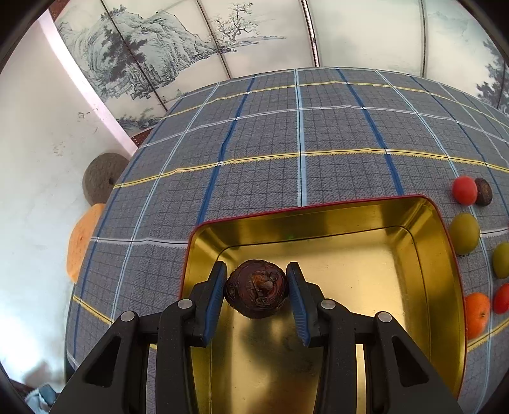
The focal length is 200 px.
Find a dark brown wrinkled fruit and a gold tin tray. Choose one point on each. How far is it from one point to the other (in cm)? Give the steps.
Dark brown wrinkled fruit: at (257, 286), depth ≈ 10.0 cm
Gold tin tray: at (384, 253), depth ≈ 13.2 cm
Offset across the image ≈ 10.4 cm
Depth offset = 13.2 − 10.0 = 3.2 cm
Straight-line distance = √(offset across the image² + depth offset²) = √(10.4² + 3.2²) = 10.9 cm
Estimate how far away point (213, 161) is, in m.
0.25
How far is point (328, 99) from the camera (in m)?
0.27
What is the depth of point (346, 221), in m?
0.13
